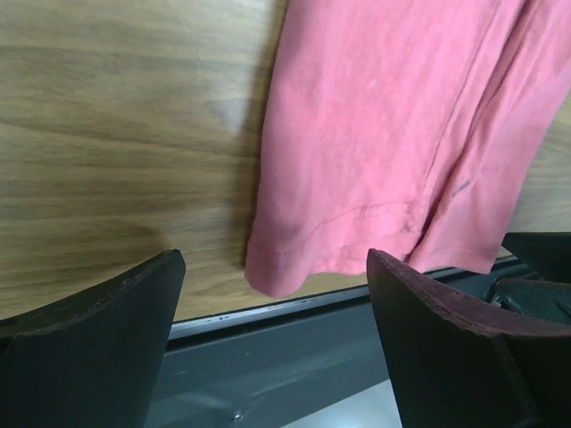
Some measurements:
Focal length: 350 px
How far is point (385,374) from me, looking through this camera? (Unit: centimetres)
37.0 cm

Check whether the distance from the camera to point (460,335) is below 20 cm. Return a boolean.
True

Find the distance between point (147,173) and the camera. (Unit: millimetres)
132 mm

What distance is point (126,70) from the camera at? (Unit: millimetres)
112 mm

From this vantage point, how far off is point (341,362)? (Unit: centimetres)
30.0 cm

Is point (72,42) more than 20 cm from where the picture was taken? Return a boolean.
False

